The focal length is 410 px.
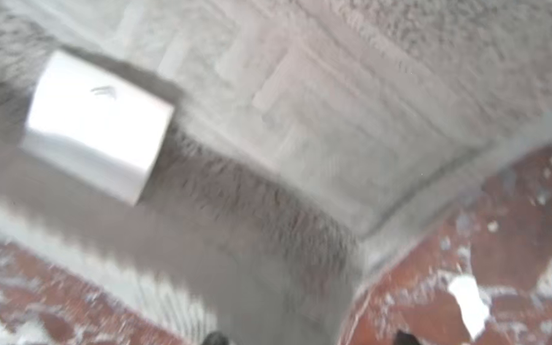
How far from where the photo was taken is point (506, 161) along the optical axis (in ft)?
0.35

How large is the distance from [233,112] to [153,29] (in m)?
0.03

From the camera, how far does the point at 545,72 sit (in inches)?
3.52

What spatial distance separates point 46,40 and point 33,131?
0.02m

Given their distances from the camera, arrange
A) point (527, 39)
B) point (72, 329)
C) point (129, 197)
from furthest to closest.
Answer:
point (72, 329) > point (129, 197) > point (527, 39)

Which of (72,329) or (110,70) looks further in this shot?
(72,329)

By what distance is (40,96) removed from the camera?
101 mm

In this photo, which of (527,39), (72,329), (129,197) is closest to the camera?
(527,39)

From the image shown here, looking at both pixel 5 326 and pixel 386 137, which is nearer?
pixel 386 137

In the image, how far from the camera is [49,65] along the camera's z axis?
3.93 inches

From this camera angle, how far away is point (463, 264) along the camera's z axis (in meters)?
0.13

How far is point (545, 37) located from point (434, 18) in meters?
0.03

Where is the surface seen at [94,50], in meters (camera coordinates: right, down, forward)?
(-0.043, -0.028, 0.100)

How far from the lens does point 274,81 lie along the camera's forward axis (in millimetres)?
97

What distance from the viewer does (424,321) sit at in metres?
0.15

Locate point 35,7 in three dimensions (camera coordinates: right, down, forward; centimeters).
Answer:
(-5.6, -3.6, 9.7)

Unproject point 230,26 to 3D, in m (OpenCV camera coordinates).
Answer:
(-0.010, -0.031, 0.092)

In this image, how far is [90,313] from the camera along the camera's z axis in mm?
174

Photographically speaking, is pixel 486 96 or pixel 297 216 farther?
pixel 297 216

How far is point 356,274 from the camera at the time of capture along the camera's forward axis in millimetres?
124

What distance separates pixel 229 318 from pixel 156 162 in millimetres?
42

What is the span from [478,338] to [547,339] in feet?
0.07

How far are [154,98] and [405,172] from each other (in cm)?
6.6
